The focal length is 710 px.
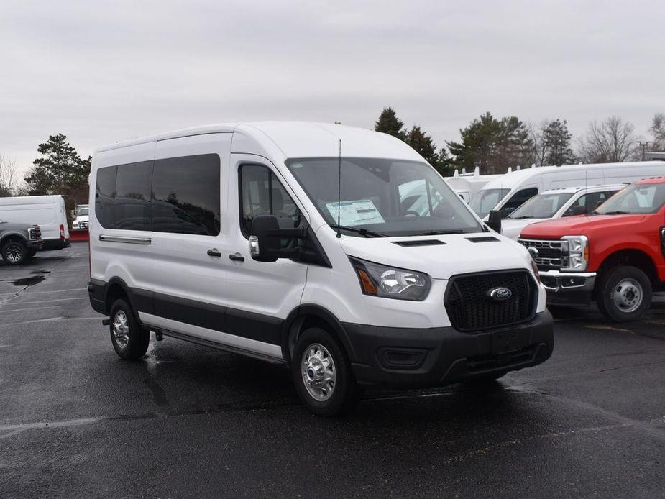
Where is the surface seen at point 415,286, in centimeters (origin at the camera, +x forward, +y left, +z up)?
(497, -58, -26)

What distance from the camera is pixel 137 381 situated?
7.12 meters

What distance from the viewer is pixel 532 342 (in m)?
5.34

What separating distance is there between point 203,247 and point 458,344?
107 inches

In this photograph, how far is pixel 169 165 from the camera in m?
7.28

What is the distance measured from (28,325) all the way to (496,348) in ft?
27.5

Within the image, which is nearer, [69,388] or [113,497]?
[113,497]

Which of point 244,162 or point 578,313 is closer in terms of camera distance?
point 244,162

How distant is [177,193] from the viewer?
707 centimetres

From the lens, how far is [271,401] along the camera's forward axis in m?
6.16

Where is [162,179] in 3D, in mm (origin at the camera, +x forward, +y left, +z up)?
(7375, 1775, 730)

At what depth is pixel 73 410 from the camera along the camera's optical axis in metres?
6.09

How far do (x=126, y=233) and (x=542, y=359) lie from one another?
478 centimetres

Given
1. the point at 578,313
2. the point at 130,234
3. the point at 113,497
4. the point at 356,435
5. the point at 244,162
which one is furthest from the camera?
the point at 578,313

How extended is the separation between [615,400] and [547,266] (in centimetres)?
415

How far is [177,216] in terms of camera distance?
7.06m

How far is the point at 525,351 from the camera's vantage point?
5.41m

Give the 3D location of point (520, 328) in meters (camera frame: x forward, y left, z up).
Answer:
(5.25, -1.39, -0.59)

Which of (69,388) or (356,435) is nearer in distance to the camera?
(356,435)

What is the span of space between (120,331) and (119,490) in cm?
408

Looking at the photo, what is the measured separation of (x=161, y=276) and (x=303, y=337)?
2.35 meters

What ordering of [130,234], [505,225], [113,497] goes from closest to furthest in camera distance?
1. [113,497]
2. [130,234]
3. [505,225]

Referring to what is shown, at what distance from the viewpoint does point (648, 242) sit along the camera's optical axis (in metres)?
9.53
